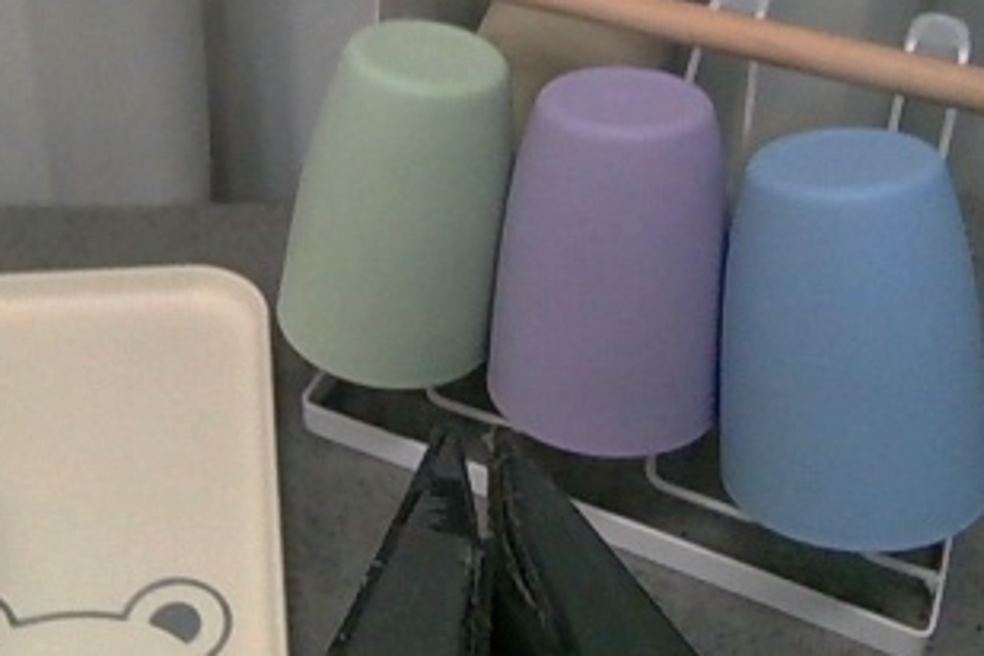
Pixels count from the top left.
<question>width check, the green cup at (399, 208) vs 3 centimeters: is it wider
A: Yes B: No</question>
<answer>A: Yes</answer>
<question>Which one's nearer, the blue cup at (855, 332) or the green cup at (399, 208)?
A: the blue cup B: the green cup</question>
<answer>A: the blue cup</answer>
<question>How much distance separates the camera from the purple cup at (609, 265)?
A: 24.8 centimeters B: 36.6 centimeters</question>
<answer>B: 36.6 centimeters</answer>
